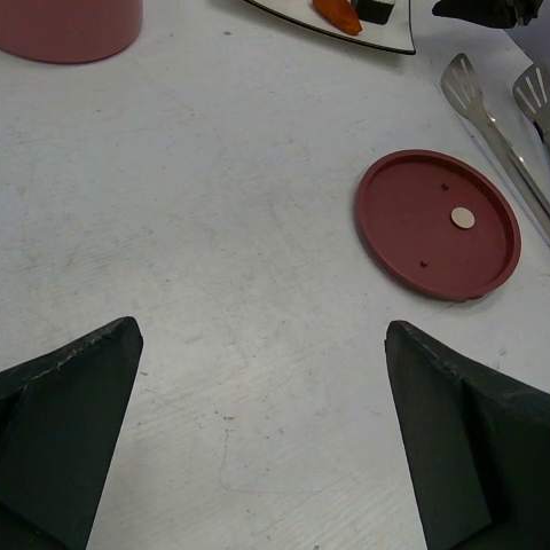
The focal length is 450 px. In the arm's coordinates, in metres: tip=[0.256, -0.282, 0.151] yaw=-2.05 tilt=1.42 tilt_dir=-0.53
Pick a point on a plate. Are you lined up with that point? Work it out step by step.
Plate: at (452, 254)
Spot straight below the gripper: (199, 420)
Offset right in the image: about 0.192 m
Offset up in the image: about 0.143 m
Image right, in the arm's axes = (cos(yaw), sin(yaw)) = (cos(-2.05), sin(-2.05)) = (-0.461, -0.887)
Image up, in the arm's axes = (-sin(yaw), cos(yaw)) = (0.887, -0.461)
Move = offset right * image right + offset up * image up = 0.192 * (-0.461, -0.887) + 0.143 * (0.887, -0.461) = (0.038, -0.236) m
New position = tip + move = (0.256, -0.282) + (0.038, -0.236) = (0.294, -0.518) m
Distance to move = sqrt(0.038^2 + (-0.236)^2) = 0.239 m
Lined up (within 0.02 m)? 0.239 >= 0.02, so no
